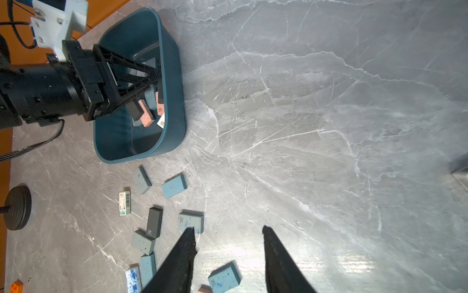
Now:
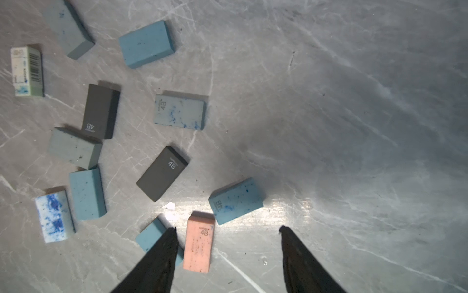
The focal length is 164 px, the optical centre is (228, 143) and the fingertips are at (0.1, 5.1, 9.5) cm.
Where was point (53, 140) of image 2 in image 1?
[134, 238]
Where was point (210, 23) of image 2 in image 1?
[202, 171]
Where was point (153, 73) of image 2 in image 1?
[178, 199]
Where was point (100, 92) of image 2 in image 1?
[154, 212]
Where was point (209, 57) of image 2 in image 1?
[203, 190]
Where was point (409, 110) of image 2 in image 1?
[324, 219]
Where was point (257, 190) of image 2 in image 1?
[234, 274]
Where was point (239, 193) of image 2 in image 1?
[224, 275]
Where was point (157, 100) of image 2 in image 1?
[179, 217]
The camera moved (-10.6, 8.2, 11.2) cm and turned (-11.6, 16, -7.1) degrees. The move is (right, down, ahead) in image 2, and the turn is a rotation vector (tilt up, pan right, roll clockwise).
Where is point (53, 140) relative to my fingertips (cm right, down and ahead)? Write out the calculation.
In image 1: (134, 238)
Lens distortion: small, but non-square pixels can throw off triangulation
Depth by eye ≈ 15.7 cm
Right of the camera = (x - centre x) × depth / focal length = (53 - 228) × 15.7 / 164 = -16.8 cm
Down from the camera = (y - centre y) × depth / focal length = (140 - 143) × 15.7 / 164 = -0.3 cm
From the fingertips = (right, down, depth) - fingertips = (-16.8, -0.3, 15.7) - (0.1, 5.1, 9.5) = (-16.9, -5.4, 6.2) cm
Between the fingers? no
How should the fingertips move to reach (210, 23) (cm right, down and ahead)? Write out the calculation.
In image 1: (202, 171)
Lens distortion: small, but non-square pixels can throw off triangulation
Depth by eye ≈ 14.9 cm
Right of the camera ≈ -1.7 cm
Down from the camera ≈ -10.1 cm
From the fingertips = (right, down, depth) - fingertips = (-1.7, -10.1, 14.9) - (0.1, 5.1, 9.5) = (-1.8, -15.2, 5.4) cm
Between the fingers? no
